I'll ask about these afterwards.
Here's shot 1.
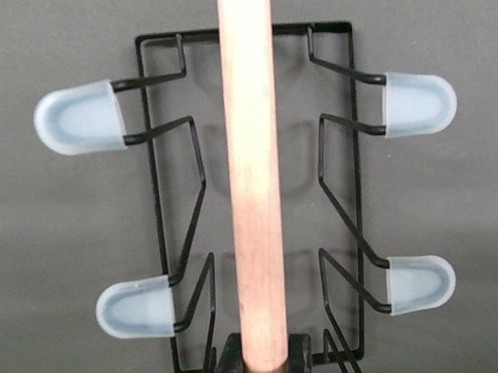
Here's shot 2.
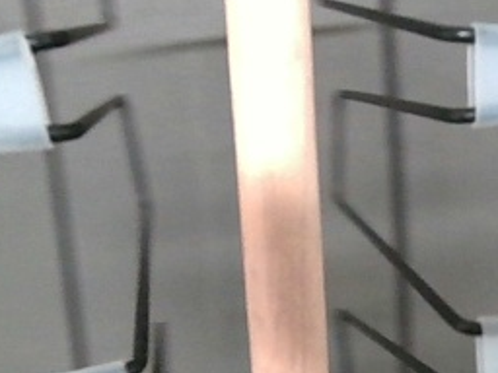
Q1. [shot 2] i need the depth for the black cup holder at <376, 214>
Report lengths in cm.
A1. 41.1 centimeters.

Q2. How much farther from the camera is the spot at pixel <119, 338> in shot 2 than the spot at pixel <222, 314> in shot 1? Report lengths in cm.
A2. 10.0 centimeters.

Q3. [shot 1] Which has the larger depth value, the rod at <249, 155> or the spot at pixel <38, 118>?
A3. The spot at pixel <38, 118>.

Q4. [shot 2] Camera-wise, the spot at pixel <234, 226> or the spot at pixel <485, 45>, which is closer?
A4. The spot at pixel <485, 45>.

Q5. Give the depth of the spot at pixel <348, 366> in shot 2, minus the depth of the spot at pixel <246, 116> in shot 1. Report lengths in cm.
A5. 29.8 centimeters.

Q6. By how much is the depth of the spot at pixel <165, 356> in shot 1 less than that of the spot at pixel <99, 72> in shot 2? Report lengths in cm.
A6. 8.2 centimeters.

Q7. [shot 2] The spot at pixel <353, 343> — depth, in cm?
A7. 41.8 centimeters.

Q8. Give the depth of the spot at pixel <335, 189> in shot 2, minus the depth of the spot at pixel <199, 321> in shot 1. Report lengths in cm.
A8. 8.7 centimeters.

